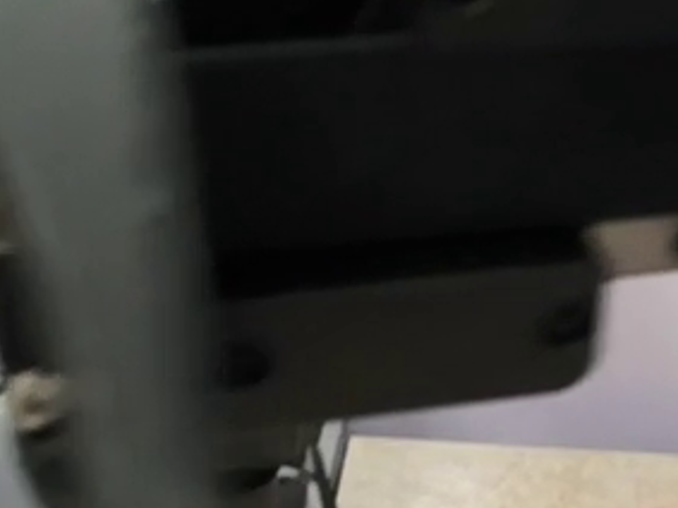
Compared with the point at (192, 202), is the point at (540, 437) closer to the camera? Answer: No
What's the length of the vector from the point at (540, 437) to the point at (276, 106)? Use metres. Answer: 0.697 metres or so.
Depth comparison between the point at (113, 73) and the point at (497, 286): which is farther? Answer: the point at (497, 286)
is the camera less than 0.083 metres away from the point at (439, 300) Answer: No
does the point at (276, 106) sit closer to the lens than the point at (113, 492) does Answer: No
Please determine how far apart the point at (113, 492) and the point at (113, 73) are. Use metres. Answer: Somewhere around 0.034 metres.
Taking depth into account, what's the distance between the point at (192, 202) and the point at (439, 300)? Use metres. Answer: The distance is about 0.030 metres.
